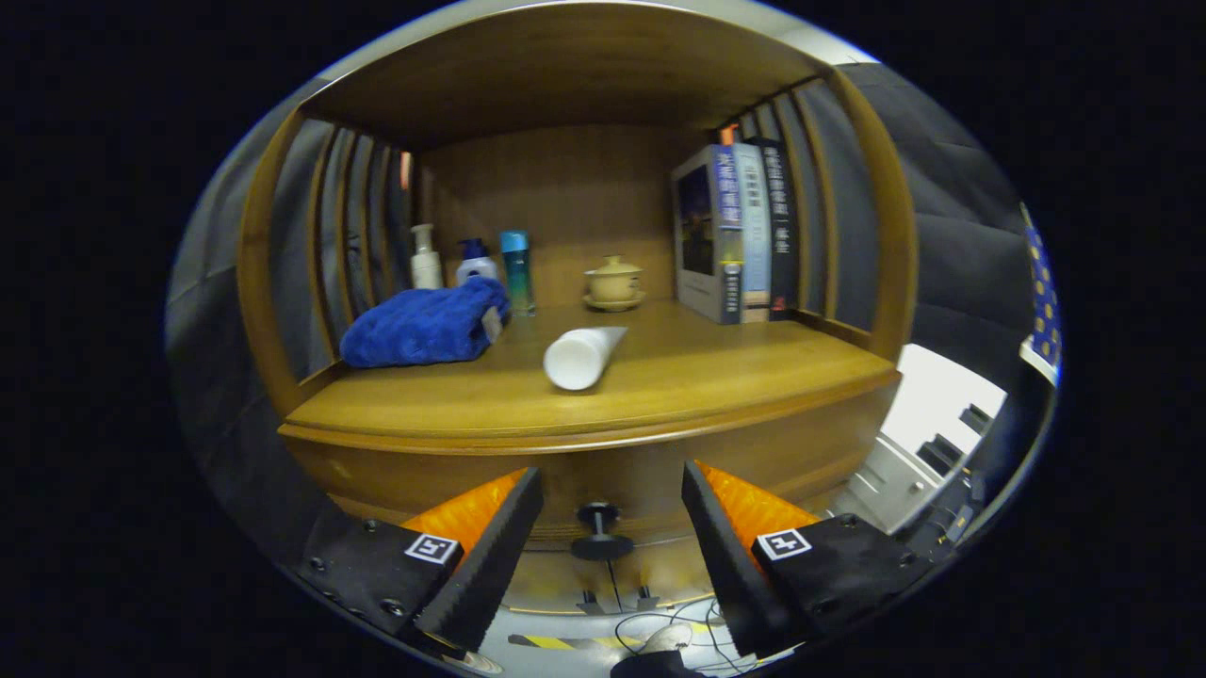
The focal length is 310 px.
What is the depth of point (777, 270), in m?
0.31
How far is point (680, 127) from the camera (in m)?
0.40
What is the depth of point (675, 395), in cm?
19.3
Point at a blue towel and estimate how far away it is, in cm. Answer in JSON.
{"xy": [420, 330], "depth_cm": 25.3}
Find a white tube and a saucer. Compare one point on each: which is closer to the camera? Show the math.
White tube: at (576, 356), depth ≈ 19.8 cm
Saucer: at (600, 304), depth ≈ 41.1 cm
Depths: 19.8 < 41.1
Closer to the camera: white tube
